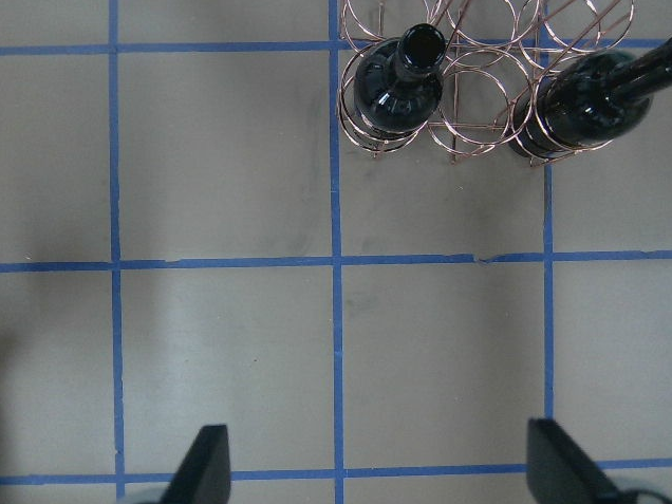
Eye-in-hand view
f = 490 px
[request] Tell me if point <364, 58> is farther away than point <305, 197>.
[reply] No
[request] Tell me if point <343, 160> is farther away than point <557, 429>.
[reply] Yes
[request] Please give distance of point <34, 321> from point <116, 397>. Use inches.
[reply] 4.9 inches
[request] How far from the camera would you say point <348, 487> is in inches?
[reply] 21.6 inches
